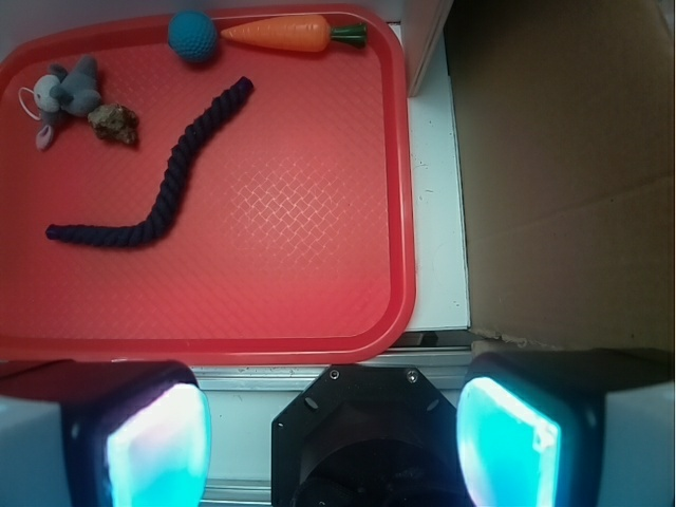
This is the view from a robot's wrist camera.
Input: Set the gripper width for the rock: how wide is it? Roughly is fine. Reply in plain English.
Output: The rock has a width of 38 mm.
Input: Estimate the true distance between the red tray at column 317, row 327 and the grey plush mouse at column 66, row 92. Roughly is fine. Reply in plain English.
Output: The distance from the red tray to the grey plush mouse is 293 mm.
Input: Tell me how far into the scene the red tray sits, measured from the camera. Roughly is fine. Reply in plain English.
Output: The red tray sits 281 mm from the camera.
